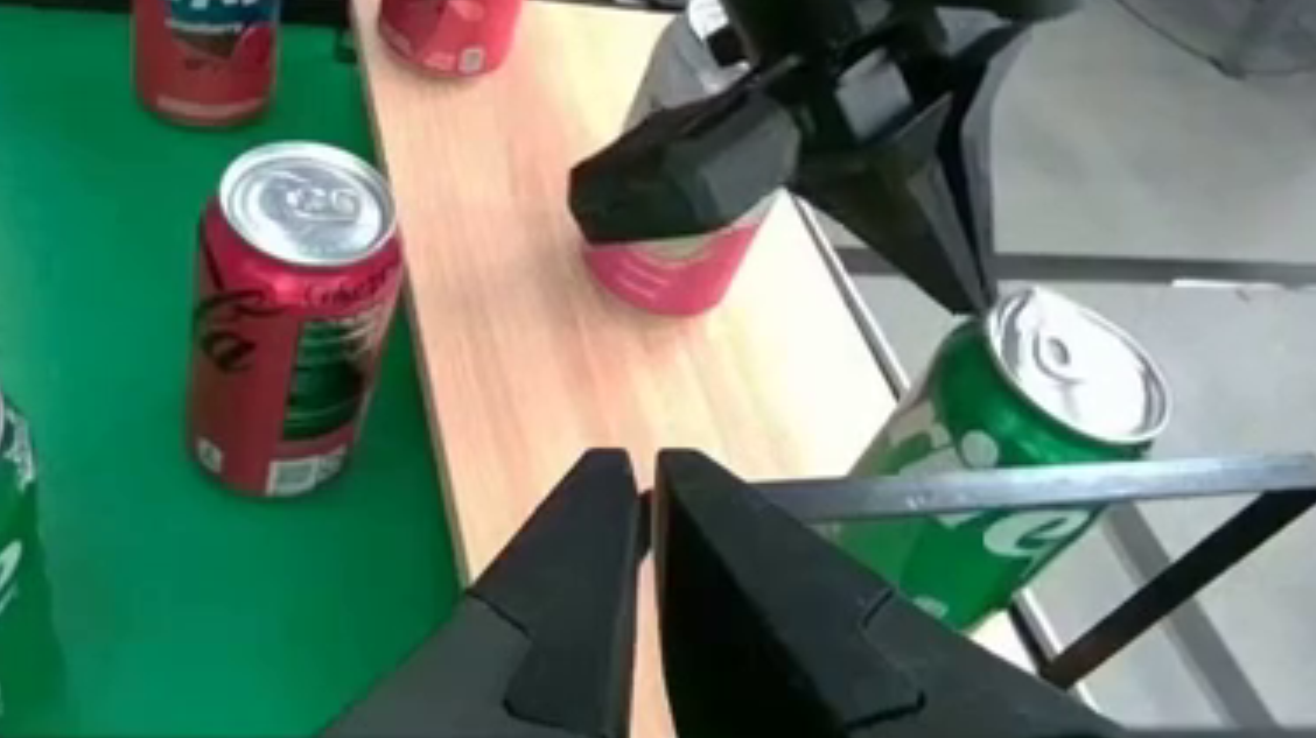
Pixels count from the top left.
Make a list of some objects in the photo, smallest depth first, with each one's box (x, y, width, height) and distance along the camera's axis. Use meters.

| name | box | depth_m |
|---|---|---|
| green sprite can | [836, 287, 333, 343] | 0.313 |
| red soda can | [186, 143, 216, 354] | 0.334 |

